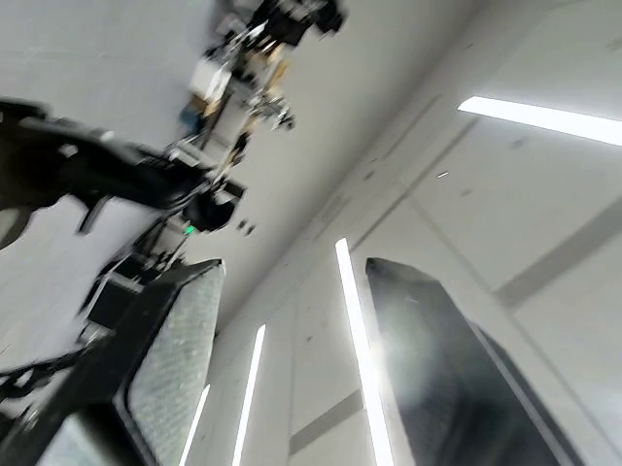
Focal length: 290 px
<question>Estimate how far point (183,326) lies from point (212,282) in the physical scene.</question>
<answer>around 2.3 cm</answer>
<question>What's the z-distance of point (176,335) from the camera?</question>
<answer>around 6.8 cm</answer>
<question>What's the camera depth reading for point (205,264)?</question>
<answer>around 9.1 cm</answer>
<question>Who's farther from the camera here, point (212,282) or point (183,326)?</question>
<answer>point (212,282)</answer>
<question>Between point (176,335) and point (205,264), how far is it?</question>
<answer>around 2.8 cm</answer>
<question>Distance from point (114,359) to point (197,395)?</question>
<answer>around 3.0 cm</answer>
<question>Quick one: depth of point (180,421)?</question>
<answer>around 7.0 cm</answer>
